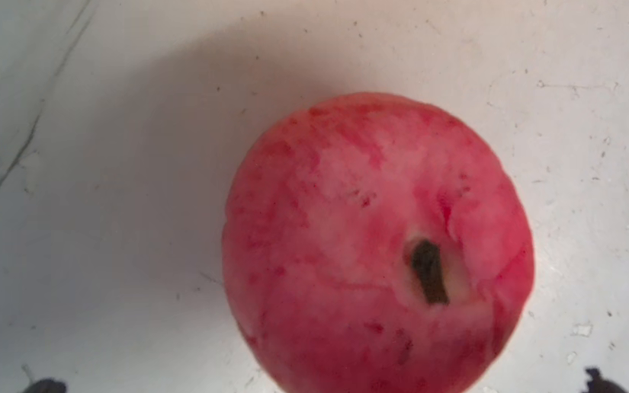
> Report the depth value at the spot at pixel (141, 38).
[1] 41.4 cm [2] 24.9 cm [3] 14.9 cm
3
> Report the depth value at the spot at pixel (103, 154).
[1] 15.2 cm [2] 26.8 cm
1
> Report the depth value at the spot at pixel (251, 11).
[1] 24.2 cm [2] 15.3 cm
2
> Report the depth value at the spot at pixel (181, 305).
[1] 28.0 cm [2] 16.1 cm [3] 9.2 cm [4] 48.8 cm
2
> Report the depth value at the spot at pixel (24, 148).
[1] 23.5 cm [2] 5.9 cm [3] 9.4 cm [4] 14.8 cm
4
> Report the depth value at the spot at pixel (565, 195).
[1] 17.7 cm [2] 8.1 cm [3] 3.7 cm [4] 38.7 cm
1
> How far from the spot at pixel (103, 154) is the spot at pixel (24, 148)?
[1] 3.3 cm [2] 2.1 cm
2
